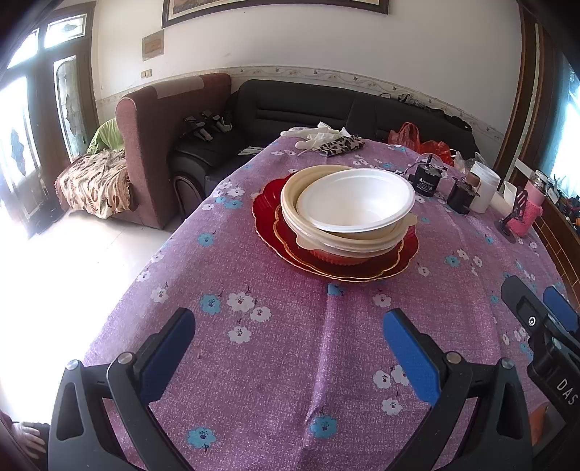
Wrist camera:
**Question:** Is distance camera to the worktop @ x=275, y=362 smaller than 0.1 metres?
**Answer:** no

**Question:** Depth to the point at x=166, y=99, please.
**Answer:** About 0.886 metres.

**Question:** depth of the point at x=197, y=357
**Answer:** The camera is 0.167 metres from the point at x=197, y=357.

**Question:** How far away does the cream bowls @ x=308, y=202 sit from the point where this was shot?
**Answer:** 0.255 metres.

